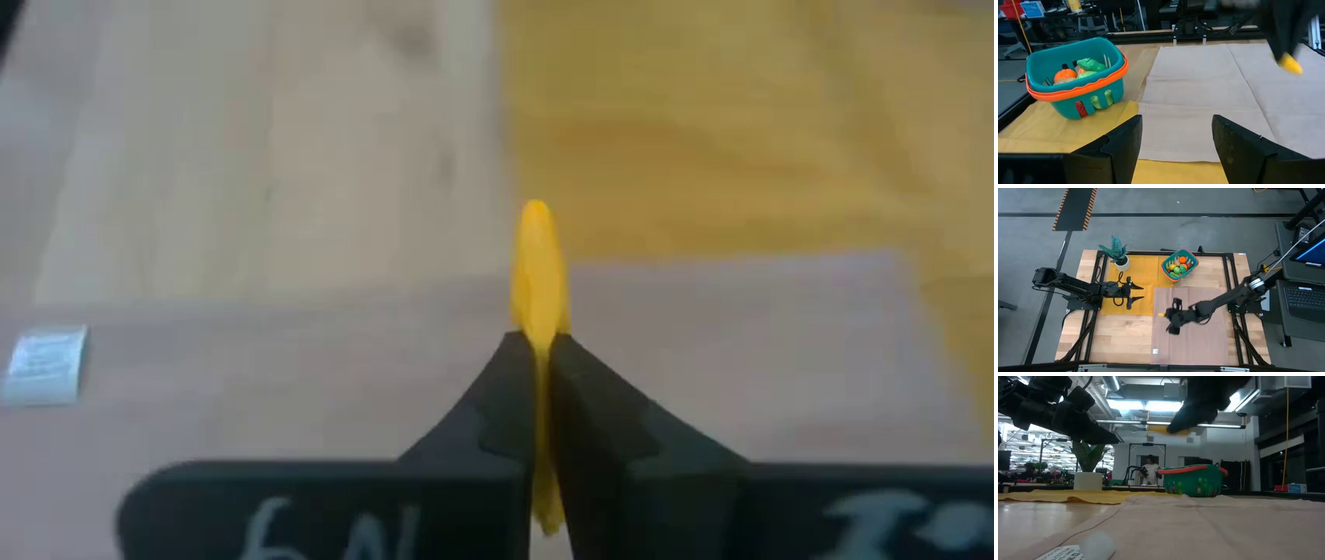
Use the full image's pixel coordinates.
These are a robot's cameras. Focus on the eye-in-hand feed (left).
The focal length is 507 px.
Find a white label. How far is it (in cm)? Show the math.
Pixel: (43, 357)
Opposite edges: (43, 326), (43, 406)
Apparent size = 406 - 326 = 80 px
True size ≈ 3.2 cm
Depth = focal length · true size / apparent size = 507 · 3.2 / 80 = 20.3 cm
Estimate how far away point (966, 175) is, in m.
0.28
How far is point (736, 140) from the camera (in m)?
0.28
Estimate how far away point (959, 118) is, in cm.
29.9
